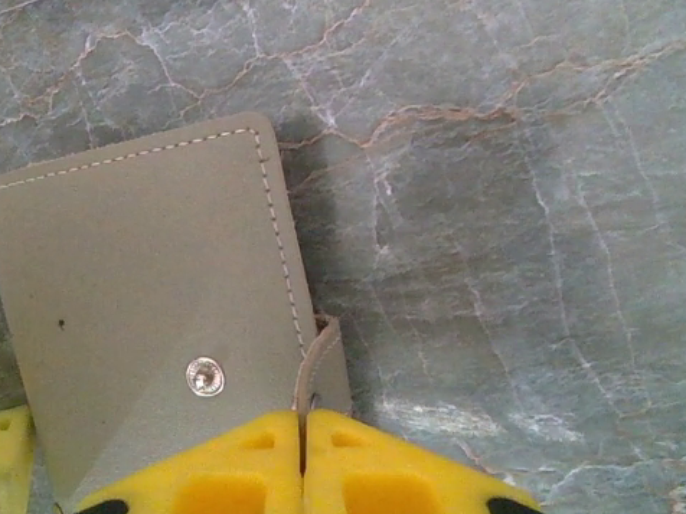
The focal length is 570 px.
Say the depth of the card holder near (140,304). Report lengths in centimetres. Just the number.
11.8
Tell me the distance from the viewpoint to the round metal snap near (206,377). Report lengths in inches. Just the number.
4.6
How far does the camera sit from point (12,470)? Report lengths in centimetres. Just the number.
12.8
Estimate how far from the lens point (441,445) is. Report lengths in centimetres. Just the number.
13.3
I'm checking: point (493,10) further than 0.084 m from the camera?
Yep.
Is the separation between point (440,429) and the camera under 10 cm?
Nope.
